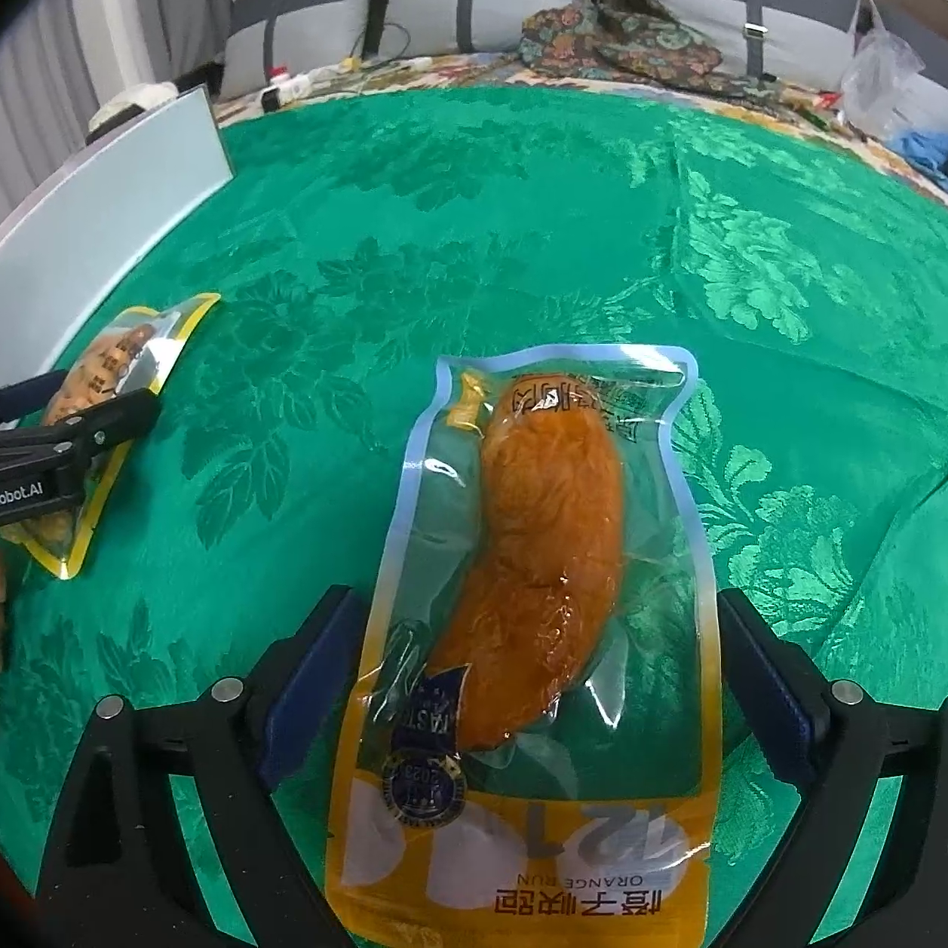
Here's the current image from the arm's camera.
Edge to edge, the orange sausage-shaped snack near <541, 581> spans 3.5 cm.
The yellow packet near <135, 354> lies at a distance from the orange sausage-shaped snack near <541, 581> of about 20.7 cm.
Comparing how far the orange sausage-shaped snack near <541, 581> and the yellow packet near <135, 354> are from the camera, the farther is the yellow packet.
